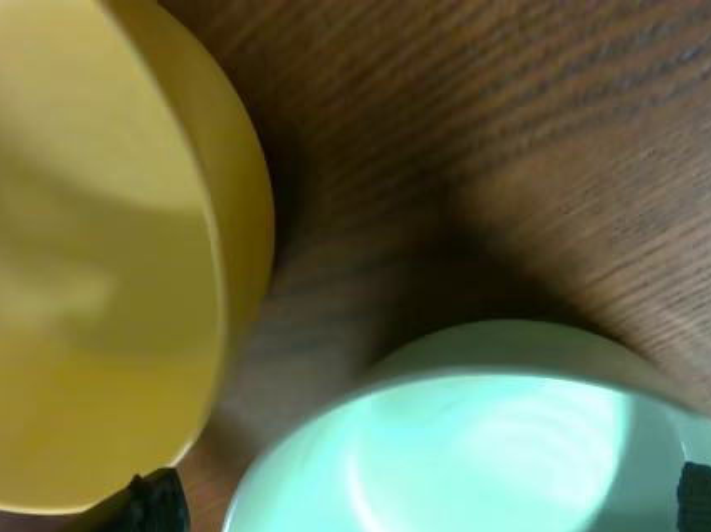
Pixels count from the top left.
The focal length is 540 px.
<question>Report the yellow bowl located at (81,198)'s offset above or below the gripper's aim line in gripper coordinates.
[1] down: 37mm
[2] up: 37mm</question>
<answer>[2] up: 37mm</answer>
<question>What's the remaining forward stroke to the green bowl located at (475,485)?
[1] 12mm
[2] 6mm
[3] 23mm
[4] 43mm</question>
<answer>[4] 43mm</answer>
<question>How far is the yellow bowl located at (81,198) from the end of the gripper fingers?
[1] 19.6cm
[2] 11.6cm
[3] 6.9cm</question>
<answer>[2] 11.6cm</answer>
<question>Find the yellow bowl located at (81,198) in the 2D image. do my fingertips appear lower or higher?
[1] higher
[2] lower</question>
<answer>[2] lower</answer>
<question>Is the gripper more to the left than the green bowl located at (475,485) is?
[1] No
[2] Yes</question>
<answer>[2] Yes</answer>
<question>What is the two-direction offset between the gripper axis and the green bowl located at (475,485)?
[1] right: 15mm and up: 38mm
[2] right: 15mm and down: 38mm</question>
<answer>[2] right: 15mm and down: 38mm</answer>
